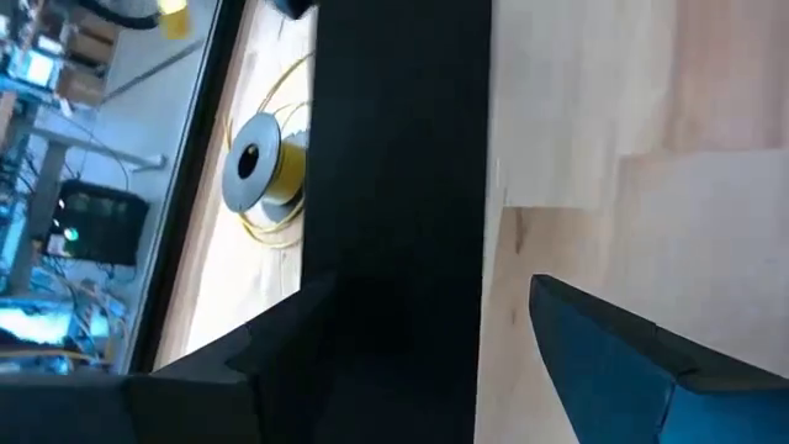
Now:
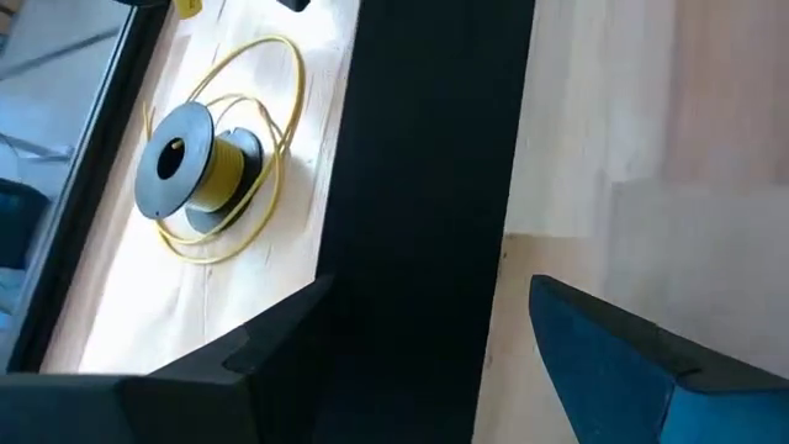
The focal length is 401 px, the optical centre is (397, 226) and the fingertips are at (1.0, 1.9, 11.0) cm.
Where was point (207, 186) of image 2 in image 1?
[278, 182]
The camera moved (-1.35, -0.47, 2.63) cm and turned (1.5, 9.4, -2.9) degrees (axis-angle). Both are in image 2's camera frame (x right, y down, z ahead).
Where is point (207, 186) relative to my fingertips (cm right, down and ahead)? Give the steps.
Same point in image 1: (278, 182)
Lens distortion: small
Without the rotation = (278, 182) rotated by (-1.5, -9.4, 2.9) degrees = (205, 182)
Parallax in y = 182 - 186 = -4 px, too small to triangulate
Estimated depth ≈ 20.7 cm
Right of the camera = (x - centre x) * depth / focal length = (207 - 397) * 20.7 / 401 = -9.8 cm
Down from the camera = (y - centre y) * depth / focal length = (186 - 226) * 20.7 / 401 = -2.1 cm
From the fingertips = (right, down, depth) - fingertips = (-9.8, -2.1, 20.7) - (1.0, 1.9, 11.0) = (-10.8, -4.0, 9.7) cm
Is that point where the fingertips would close? no
